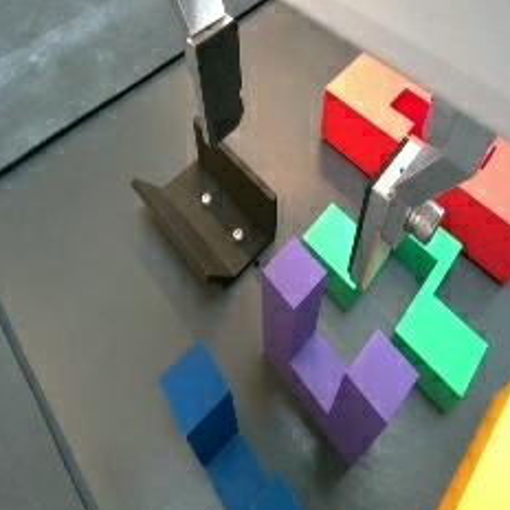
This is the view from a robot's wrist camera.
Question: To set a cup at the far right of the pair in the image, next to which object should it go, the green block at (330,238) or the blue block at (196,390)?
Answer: The green block

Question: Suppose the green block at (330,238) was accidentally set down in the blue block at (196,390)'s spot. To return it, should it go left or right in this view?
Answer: Right

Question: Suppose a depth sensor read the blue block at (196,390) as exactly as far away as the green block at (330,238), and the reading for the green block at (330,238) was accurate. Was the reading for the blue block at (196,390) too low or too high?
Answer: Too high

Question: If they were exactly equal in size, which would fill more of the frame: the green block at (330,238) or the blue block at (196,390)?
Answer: The blue block

